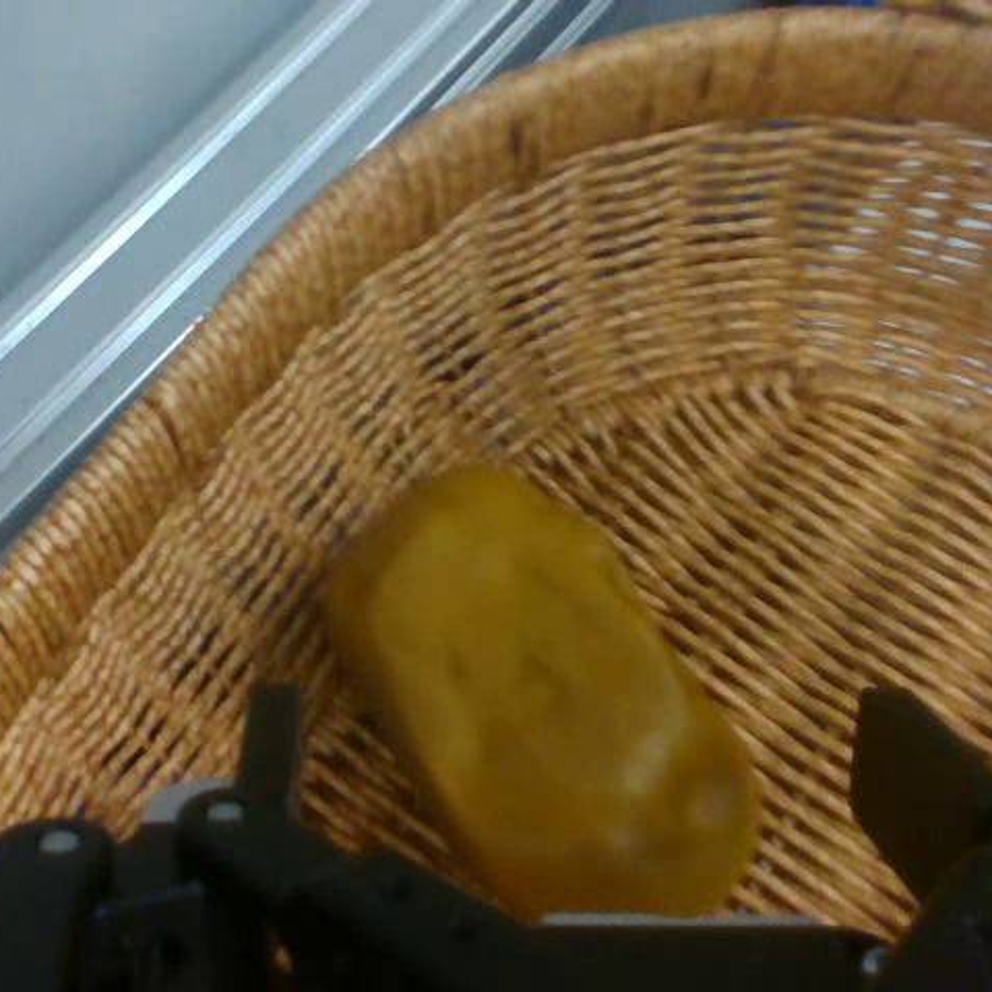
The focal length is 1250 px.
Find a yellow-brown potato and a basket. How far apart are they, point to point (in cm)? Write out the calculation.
Yellow-brown potato: at (575, 759), depth ≈ 21.4 cm
Basket: at (693, 277), depth ≈ 28.4 cm
Offset across the image ≈ 10.2 cm
Depth offset = 28.4 − 21.4 = 7.0 cm
Total distance = √(offset across the image² + depth offset²) = √(10.2² + 7.0²) = 12.4 cm
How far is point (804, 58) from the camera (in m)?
0.252
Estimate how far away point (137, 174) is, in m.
0.389
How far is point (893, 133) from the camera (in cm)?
26.2
